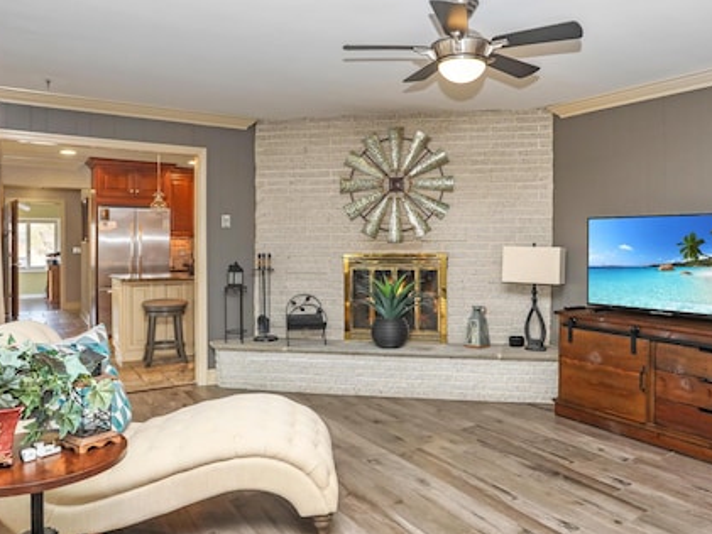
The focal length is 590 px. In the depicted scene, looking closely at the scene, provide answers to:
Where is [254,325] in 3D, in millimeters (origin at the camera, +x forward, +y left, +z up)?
(5587, 929, -541)

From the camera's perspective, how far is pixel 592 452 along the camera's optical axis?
3.48 meters

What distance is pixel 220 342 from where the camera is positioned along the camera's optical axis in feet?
17.5

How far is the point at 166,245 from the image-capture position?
8.15 m

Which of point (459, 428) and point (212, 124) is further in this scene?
point (212, 124)

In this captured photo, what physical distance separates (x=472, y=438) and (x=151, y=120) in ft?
12.2

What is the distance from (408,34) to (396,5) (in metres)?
0.36

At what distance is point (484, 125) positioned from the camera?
4.93 m

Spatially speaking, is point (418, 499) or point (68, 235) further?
point (68, 235)

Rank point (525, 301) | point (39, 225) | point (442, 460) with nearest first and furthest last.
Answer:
point (442, 460) < point (525, 301) < point (39, 225)

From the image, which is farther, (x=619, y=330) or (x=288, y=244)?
(x=288, y=244)

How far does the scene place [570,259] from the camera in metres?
4.70

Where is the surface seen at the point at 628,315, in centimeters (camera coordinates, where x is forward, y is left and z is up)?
(395, -191, -34)

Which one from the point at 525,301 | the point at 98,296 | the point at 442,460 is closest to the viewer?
the point at 442,460

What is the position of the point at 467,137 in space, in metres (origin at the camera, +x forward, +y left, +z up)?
(4.98, -0.97, 1.12)

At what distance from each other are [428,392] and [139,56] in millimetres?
3192

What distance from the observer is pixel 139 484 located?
243 centimetres

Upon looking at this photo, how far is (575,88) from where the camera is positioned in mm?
4141

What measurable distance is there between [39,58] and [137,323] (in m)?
3.31

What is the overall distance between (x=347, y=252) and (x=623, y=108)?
260 centimetres

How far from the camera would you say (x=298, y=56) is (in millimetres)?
3589

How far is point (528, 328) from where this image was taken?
4.84 meters

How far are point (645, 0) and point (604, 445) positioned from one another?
102 inches
